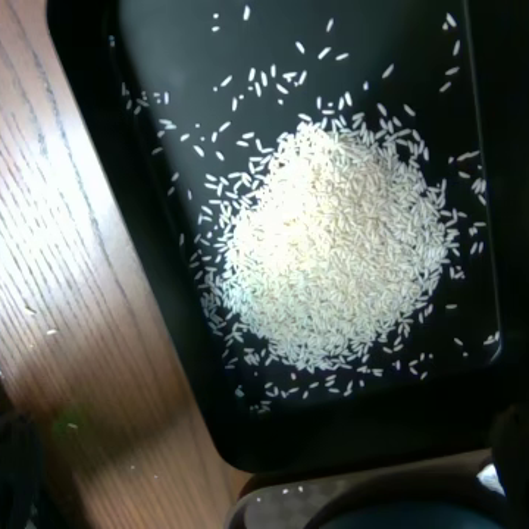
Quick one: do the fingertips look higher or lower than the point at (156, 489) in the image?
Higher.
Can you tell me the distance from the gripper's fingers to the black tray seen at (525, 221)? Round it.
0.20 metres.
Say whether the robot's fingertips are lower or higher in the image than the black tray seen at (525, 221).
Lower.
